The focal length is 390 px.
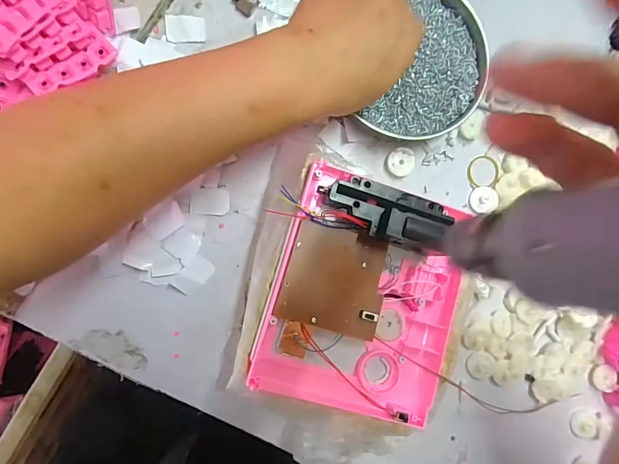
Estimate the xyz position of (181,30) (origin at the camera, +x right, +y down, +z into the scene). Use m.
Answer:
(-0.100, -0.158, 0.304)

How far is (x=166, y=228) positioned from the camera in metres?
0.29

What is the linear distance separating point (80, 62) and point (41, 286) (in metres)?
0.16

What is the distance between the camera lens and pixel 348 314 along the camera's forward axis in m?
0.28

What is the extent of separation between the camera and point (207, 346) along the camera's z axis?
302mm

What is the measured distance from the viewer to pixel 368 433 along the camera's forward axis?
0.28m

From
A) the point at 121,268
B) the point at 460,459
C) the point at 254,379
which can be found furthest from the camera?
the point at 460,459

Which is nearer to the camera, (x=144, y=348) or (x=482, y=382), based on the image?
(x=144, y=348)

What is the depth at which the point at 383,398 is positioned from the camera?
0.929 feet

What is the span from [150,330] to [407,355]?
0.639 ft

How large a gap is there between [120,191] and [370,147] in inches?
8.03

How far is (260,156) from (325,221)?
81 mm

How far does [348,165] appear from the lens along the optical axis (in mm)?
300

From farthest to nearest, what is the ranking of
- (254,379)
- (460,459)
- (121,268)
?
(460,459)
(121,268)
(254,379)

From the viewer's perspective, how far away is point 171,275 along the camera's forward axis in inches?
11.70

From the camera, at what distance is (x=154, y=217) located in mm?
294

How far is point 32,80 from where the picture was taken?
256mm

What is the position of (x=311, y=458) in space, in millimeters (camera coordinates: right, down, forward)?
(2, 164, 281)

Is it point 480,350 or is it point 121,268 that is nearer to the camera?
point 121,268

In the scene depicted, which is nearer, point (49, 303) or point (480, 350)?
point (49, 303)

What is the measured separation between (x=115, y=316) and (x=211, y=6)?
252 millimetres

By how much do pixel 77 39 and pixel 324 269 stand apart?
226mm

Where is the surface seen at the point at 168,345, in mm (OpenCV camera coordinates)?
(-107, 86, 296)
